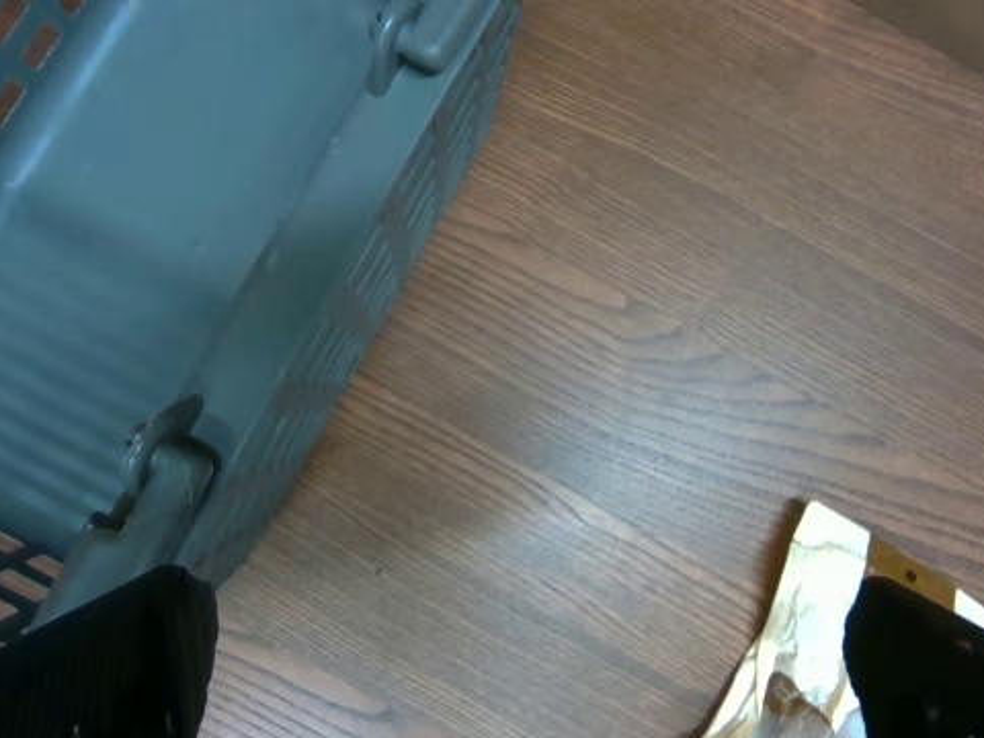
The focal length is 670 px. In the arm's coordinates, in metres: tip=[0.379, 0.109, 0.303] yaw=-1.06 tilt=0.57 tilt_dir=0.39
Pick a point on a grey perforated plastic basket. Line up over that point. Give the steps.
Grey perforated plastic basket: at (165, 167)
Where the gripper would land: (481, 480)
Error right in the image ≈ -0.191 m
Error up in the image ≈ 0.183 m
Image right, in the arm's axes = (cos(yaw), sin(yaw)) = (cos(-1.06), sin(-1.06)) = (0.489, -0.872)
Image up, in the arm's axes = (-sin(yaw), cos(yaw)) = (0.872, 0.489)
Move = error right × image right + error up × image up = -0.191 × (0.489, -0.872) + 0.183 × (0.872, 0.489) = (0.066, 0.256) m
Goal = tip + move = (0.379, 0.109) + (0.066, 0.256) = (0.445, 0.365) m
Distance to move = √(0.066² + 0.256²) = 0.264 m
Lined up before moving (within 0.02 m)? 0.264 ≥ 0.02, so no
